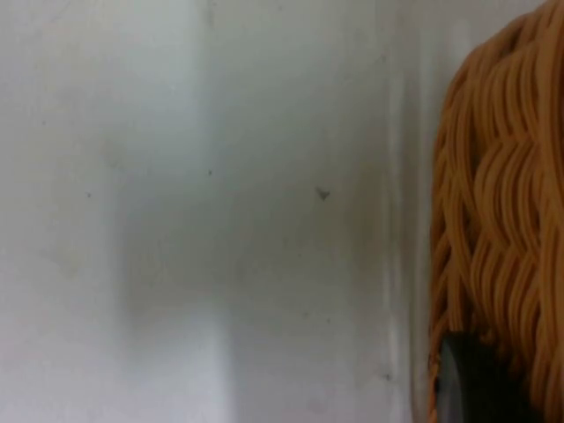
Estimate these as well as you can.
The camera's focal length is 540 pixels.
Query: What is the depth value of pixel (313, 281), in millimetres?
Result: 144 mm
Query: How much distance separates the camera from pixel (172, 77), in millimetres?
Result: 124 mm
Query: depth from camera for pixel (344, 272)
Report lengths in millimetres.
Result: 147 mm
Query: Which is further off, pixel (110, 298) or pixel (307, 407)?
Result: pixel (307, 407)
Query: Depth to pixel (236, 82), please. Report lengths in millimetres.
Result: 131 mm
